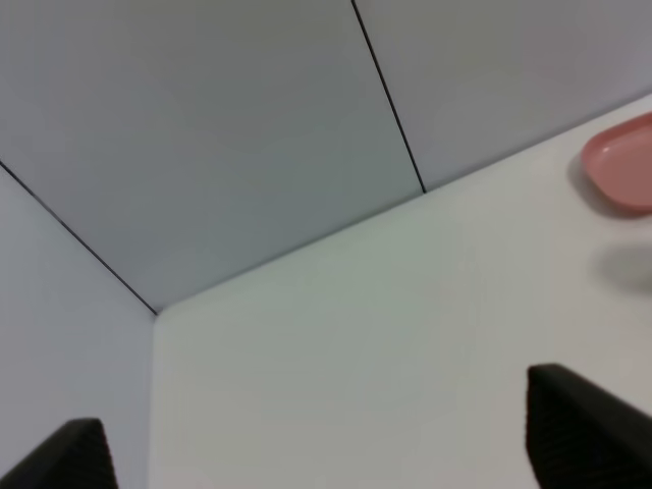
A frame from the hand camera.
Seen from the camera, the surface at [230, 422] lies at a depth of seventy centimetres.
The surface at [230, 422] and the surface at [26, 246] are thirty-one centimetres apart.
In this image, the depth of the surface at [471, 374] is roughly sixty-four centimetres.
